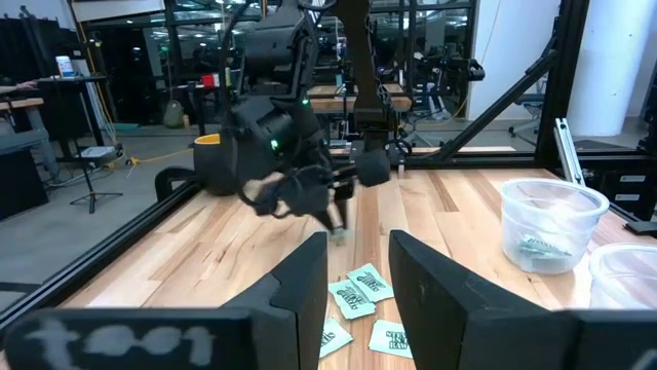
the green-and-white packet at pixel (365, 278) depth value ... 38.6 centimetres.
the green-and-white packet at pixel (365, 278) L-R distance from jaws ... Right 2.9 centimetres.
vertical aim offset for the green-and-white packet at pixel (365, 278), gripper frame ... Down 17.4 centimetres.
